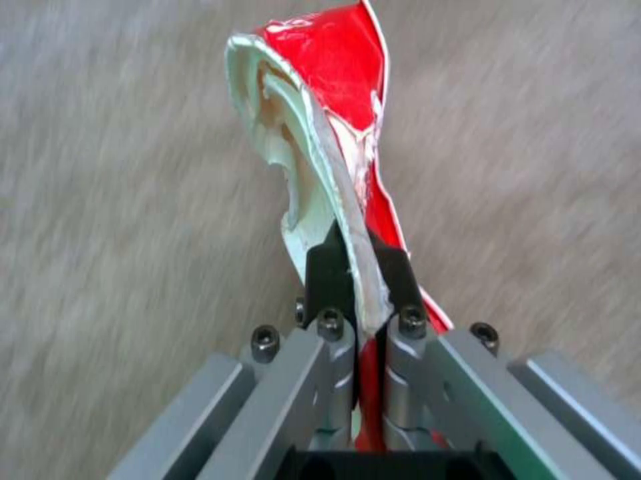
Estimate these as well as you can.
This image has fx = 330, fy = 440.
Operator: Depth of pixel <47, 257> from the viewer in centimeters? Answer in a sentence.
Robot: The camera is 18.5 centimeters from pixel <47, 257>.
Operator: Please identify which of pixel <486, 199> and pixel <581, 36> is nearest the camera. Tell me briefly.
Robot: Going with pixel <486, 199>.
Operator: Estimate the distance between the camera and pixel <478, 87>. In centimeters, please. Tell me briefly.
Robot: 24.5 centimeters from the camera.
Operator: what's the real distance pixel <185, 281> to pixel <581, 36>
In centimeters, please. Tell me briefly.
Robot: About 34.1 centimeters.
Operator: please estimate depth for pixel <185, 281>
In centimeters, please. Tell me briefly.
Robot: Approximately 18.4 centimeters.
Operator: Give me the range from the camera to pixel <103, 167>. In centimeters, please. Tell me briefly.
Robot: Around 20.7 centimeters.
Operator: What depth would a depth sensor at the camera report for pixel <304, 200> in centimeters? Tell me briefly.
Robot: Estimated at 15.2 centimeters.
